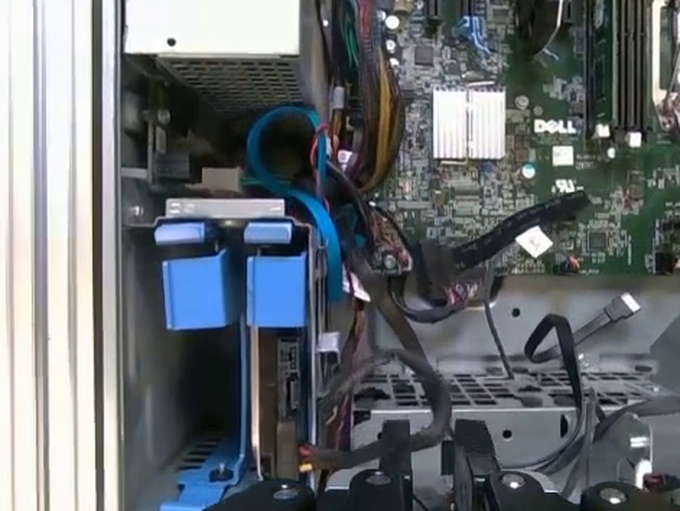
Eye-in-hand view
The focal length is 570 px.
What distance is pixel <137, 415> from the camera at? ~23.3 centimetres
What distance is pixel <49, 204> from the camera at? ~38.0 centimetres
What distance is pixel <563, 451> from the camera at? ~25.2 centimetres
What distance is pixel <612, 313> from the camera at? ~34.2 centimetres
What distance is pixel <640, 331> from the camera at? ~35.0 centimetres
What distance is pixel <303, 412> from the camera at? ~22.4 centimetres
